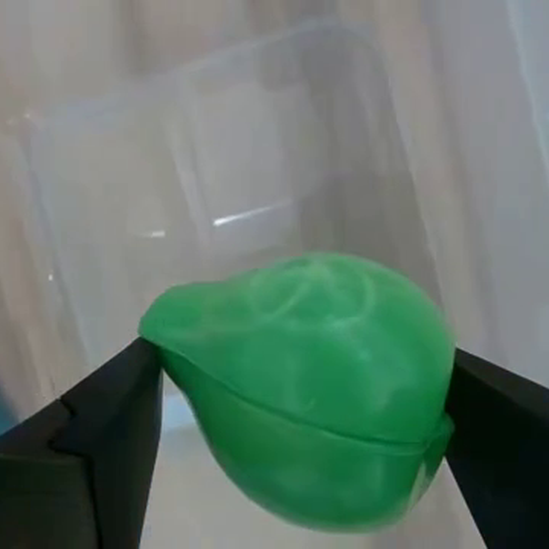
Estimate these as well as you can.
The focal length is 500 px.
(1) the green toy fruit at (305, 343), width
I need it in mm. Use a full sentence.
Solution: In reality, the green toy fruit at (305, 343) is 46 mm wide.
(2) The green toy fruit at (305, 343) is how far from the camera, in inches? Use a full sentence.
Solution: The camera sees the green toy fruit at (305, 343) at a depth of 3.1 in.
